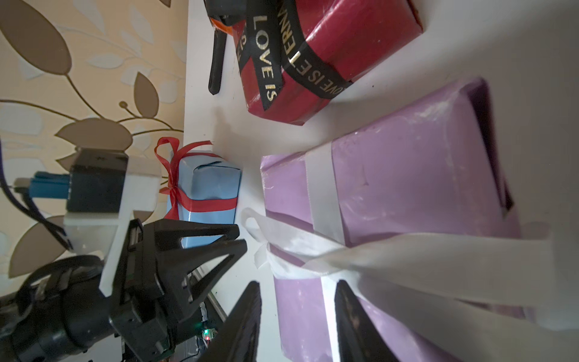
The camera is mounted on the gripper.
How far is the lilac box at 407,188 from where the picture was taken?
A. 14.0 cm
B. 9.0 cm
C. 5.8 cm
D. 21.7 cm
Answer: B
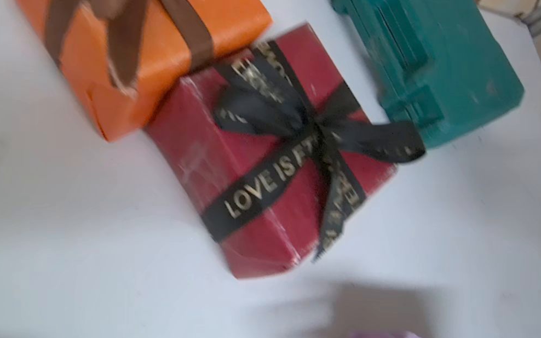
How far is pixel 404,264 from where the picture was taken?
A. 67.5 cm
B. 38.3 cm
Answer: B
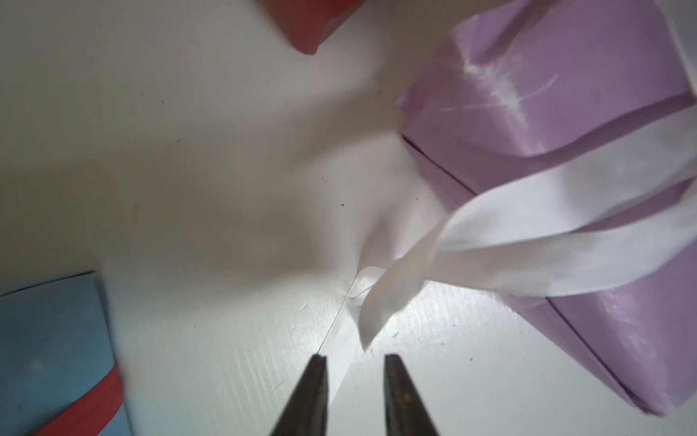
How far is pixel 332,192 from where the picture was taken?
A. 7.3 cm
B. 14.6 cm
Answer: B
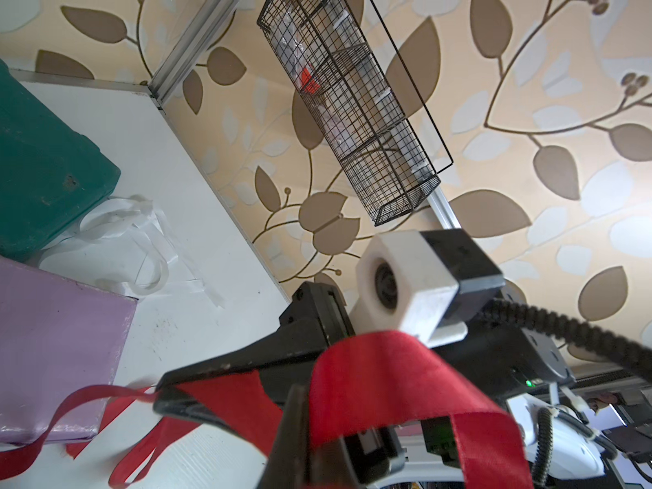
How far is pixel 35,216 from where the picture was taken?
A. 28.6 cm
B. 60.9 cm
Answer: A
